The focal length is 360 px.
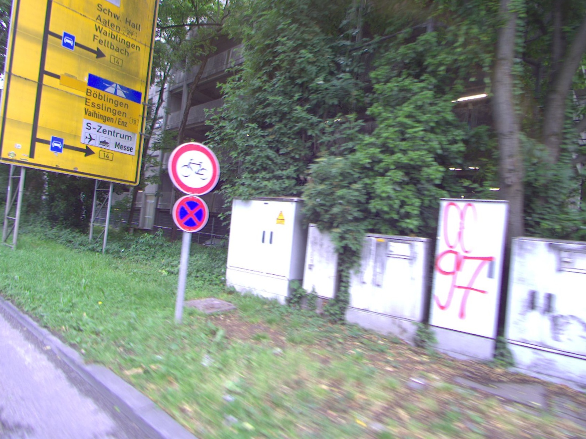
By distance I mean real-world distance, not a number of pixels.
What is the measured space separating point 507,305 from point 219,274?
5.44 meters

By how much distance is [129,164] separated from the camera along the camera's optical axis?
10.9 m

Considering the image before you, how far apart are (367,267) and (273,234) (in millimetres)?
1860

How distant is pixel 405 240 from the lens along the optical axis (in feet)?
16.2

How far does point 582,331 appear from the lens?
3743 millimetres

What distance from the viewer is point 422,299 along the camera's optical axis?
4.80m

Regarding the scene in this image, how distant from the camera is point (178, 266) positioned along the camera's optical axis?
7.82 metres

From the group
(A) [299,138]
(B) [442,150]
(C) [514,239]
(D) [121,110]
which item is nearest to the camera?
(C) [514,239]

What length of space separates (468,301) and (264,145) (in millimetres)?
4352

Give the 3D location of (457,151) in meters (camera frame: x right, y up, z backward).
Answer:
(2.53, 1.00, -5.41)

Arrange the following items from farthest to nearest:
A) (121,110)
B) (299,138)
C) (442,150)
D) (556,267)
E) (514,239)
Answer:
(121,110) > (299,138) > (442,150) > (514,239) > (556,267)

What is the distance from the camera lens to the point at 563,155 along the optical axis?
195 inches

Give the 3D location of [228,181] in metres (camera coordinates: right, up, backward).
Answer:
(-1.44, 0.83, -8.38)

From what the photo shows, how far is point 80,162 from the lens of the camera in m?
10.0

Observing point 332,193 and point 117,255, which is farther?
point 117,255

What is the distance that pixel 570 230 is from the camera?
15.8ft

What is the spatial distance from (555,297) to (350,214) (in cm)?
268

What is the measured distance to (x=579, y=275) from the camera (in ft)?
12.5

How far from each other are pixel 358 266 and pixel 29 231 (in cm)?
1246

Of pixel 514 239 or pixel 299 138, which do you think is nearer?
pixel 514 239

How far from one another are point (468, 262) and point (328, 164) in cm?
242

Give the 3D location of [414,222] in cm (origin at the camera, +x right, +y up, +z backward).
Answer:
(170, -4, -491)

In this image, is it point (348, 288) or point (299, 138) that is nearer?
point (348, 288)
